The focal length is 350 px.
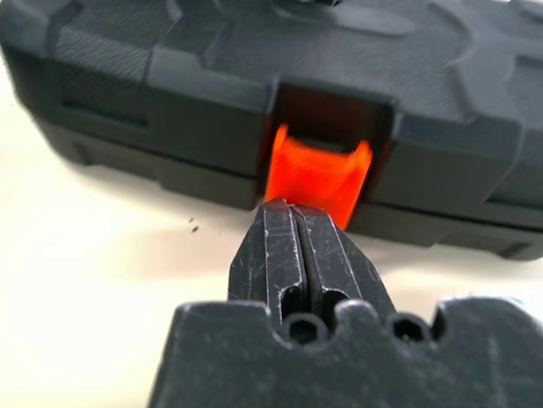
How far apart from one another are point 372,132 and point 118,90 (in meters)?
0.077

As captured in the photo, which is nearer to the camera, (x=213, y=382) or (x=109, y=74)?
(x=213, y=382)

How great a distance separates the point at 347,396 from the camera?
0.129 feet

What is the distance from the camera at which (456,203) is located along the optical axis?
114mm

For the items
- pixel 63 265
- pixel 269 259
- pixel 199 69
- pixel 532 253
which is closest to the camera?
pixel 269 259

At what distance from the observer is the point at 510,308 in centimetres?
4.9

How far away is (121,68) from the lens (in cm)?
9.8

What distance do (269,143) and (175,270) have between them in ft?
0.180

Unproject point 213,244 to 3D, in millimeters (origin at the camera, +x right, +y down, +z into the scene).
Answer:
(-22, 15, 129)

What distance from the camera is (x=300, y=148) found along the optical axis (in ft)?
0.327

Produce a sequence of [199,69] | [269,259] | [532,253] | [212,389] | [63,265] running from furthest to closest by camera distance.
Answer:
[532,253]
[63,265]
[199,69]
[269,259]
[212,389]

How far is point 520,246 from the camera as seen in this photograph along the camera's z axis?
5.40 inches

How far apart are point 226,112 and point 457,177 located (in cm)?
7.2

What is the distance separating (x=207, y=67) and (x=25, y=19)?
5.7 cm

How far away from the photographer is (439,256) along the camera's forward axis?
142 mm

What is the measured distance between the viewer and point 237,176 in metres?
0.119

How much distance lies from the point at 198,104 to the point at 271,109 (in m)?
0.021

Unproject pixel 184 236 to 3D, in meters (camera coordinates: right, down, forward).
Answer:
(-0.033, 0.012, 0.130)

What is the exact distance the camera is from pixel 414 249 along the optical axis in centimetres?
14.1

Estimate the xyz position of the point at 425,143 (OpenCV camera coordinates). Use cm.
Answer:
(4.3, -1.7, 9.8)

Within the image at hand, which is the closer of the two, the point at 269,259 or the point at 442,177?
the point at 269,259

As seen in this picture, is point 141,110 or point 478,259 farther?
point 478,259
